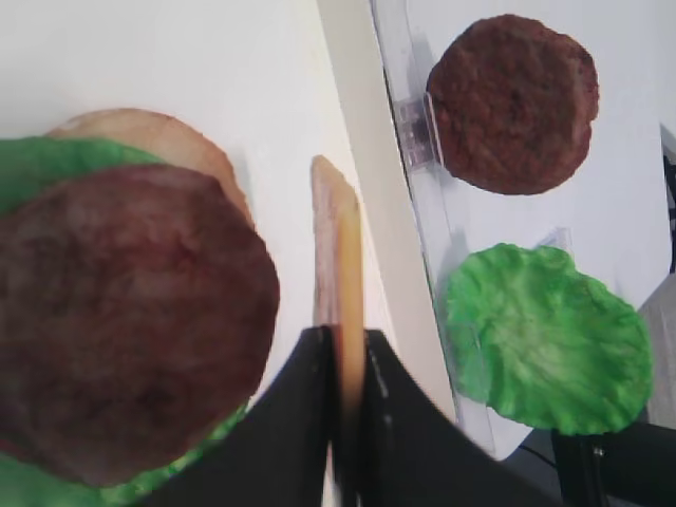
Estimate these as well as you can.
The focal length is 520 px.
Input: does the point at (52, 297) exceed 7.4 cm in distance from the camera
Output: Yes.
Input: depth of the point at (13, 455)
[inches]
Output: Maybe 5.5 in.
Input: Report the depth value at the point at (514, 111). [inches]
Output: The camera is 9.9 in from the point at (514, 111).
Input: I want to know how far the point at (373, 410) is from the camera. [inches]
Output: The camera is 3.3 in from the point at (373, 410).
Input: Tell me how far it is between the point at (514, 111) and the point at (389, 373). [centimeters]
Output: ~19.5 cm
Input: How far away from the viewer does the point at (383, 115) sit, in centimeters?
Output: About 24.6 cm from the camera.
